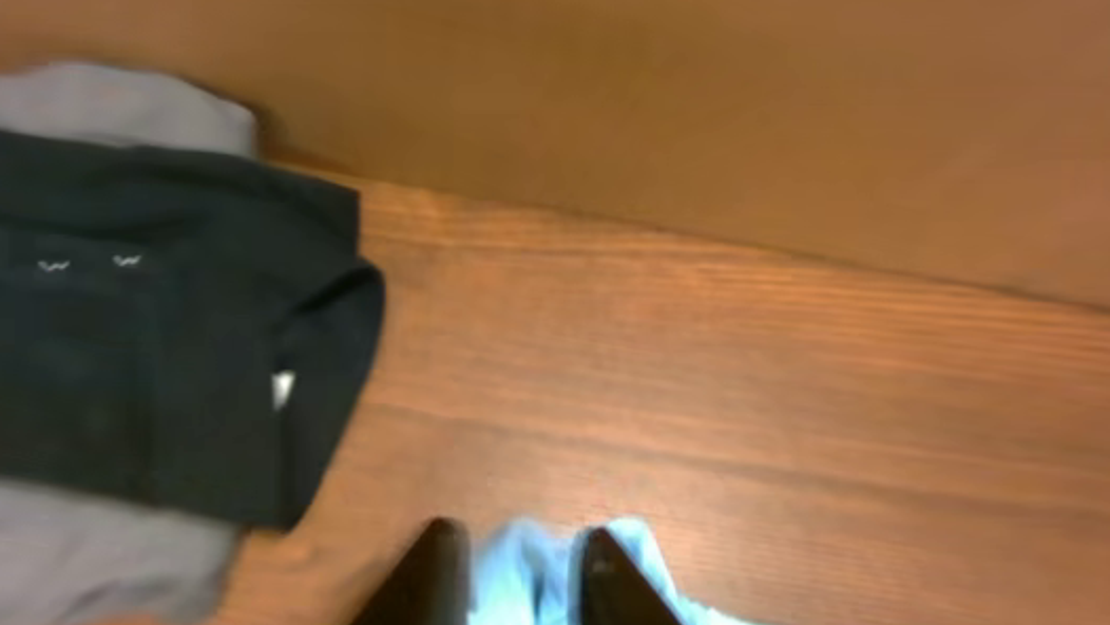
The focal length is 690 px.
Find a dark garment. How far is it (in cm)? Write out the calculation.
Position in the image: (138, 277)
Edges: (103, 493), (157, 148)
Size in pixels = √((157 − 103)² + (493 − 148)²) = 349 px
Real size ≈ 17.7 cm
Distance = focal length × real size ÷ size in pixels = 690 × 17.7 ÷ 349 = 35.0 cm
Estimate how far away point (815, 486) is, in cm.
43.4
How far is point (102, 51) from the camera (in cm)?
40.0
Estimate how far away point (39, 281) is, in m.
0.339
